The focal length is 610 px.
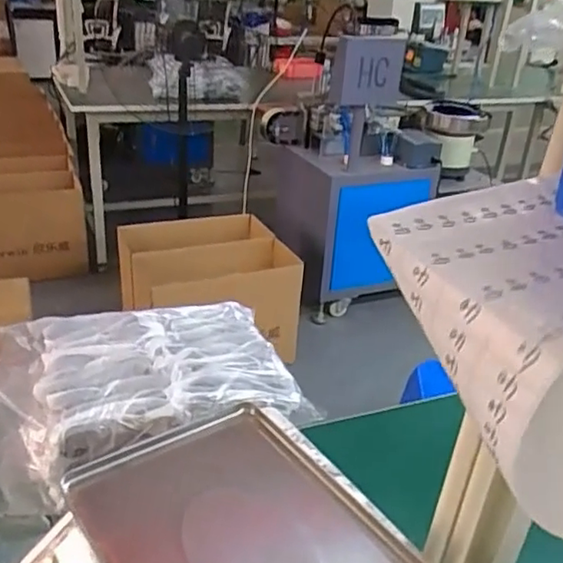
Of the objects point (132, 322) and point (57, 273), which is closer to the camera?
point (132, 322)

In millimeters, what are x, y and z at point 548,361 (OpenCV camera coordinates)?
(87, 26, 202)

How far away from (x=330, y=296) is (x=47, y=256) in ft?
4.17

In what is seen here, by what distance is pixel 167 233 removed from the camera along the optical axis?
2291 millimetres

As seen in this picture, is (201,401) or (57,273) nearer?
(201,401)

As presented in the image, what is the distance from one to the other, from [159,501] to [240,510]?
68 millimetres

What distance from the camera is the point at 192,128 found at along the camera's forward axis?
2.81 meters

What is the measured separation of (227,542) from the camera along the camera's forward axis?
474mm

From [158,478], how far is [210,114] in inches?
93.73

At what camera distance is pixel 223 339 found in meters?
0.70

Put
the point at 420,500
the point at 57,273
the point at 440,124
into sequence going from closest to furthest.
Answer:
the point at 420,500 < the point at 440,124 < the point at 57,273

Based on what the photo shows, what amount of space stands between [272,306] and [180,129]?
3.228ft

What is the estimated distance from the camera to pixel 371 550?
47.4 cm

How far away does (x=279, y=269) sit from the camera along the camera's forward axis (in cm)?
215.9

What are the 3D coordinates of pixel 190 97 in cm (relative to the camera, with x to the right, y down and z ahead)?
(-40.0, -81.2, 271.5)

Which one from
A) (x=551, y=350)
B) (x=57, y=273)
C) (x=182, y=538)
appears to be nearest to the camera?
(x=551, y=350)

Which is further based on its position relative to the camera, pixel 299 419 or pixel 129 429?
pixel 299 419

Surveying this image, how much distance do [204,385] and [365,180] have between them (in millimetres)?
1776

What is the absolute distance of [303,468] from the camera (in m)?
0.55

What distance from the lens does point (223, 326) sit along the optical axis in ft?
2.39

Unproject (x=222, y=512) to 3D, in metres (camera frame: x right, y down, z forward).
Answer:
(-0.049, 0.190, 0.498)

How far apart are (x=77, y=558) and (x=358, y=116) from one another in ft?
6.67

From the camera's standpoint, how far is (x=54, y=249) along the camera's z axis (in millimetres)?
2704
